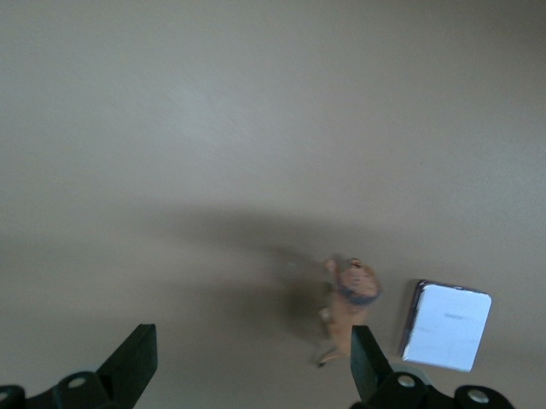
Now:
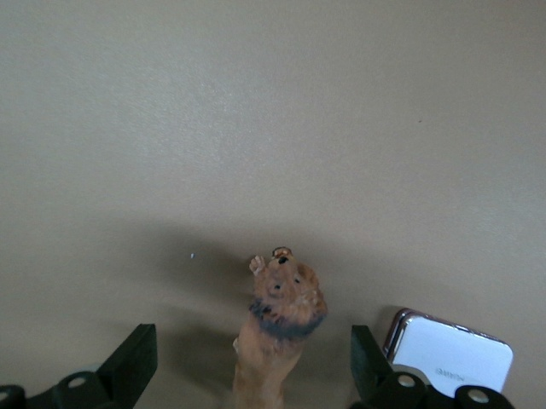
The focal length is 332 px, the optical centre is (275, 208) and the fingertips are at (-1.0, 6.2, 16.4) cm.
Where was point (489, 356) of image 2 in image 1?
[476, 302]
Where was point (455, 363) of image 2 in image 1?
[455, 308]
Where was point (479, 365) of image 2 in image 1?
[470, 308]
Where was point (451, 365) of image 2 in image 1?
[453, 310]
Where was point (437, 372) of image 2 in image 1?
[445, 316]
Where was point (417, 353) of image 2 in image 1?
[431, 306]
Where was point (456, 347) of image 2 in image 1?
[456, 299]
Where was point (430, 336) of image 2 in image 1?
[439, 295]
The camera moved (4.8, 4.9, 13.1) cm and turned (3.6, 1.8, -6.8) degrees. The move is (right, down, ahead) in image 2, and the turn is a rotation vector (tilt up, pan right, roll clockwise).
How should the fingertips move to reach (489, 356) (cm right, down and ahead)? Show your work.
In image 1: (476, 302)
Lens distortion: small
Corrected for the turn = (476, 302) rotated by (-3.6, -1.8, 6.8) degrees = (453, 346)
Parallax in x = 453 − 489 = -36 px
Pixels from centre = 453 − 275 = 178 px
Depth = (focal length × move right − pixels from centre × move ahead) ÷ parallax = (332 × 4.8 − 178 × 13.1) ÷ (-36) = (1593.6 − 2331.8) ÷ (-36) = -738.2 ÷ (-36) = 20.5 cm
Right of the camera ≈ 13.3 cm
Down from the camera ≈ 9.3 cm
From the fingertips = (right, down, depth) − fingertips = (13.3, 9.3, 20.5) − (-1.0, 6.2, 16.4) = (14.3, 3.1, 4.1) cm
Between the fingers? no
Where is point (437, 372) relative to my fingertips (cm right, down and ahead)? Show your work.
In image 1: (445, 316)
Lens distortion: small
Corrected for the turn = (445, 316) rotated by (-3.6, -1.8, 6.8) degrees = (421, 357)
Parallax in x = 421 − 437 = -16 px
Pixels from centre = 421 − 275 = 146 px
Depth = (focal length × move right − pixels from centre × move ahead) ÷ parallax = (332 × 4.8 − 146 × 13.1) ÷ (-16) = (1593.6 − 1912.6) ÷ (-16) = -319 ÷ (-16) = 19.9 cm
Right of the camera ≈ 9.9 cm
Down from the camera ≈ 10.0 cm
From the fingertips = (right, down, depth) − fingertips = (9.9, 10.0, 19.9) − (-1.0, 6.2, 16.4) = (10.9, 3.8, 3.5) cm
Between the fingers? no
